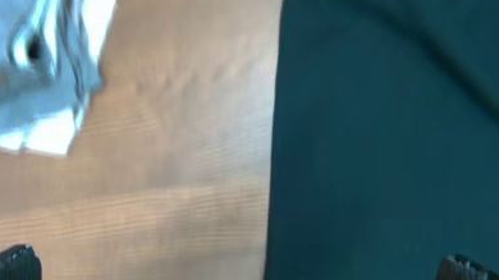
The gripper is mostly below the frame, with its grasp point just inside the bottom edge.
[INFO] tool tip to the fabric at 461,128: 38.9cm.
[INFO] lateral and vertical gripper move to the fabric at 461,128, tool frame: Right: 22.1cm / down: 11.5cm.
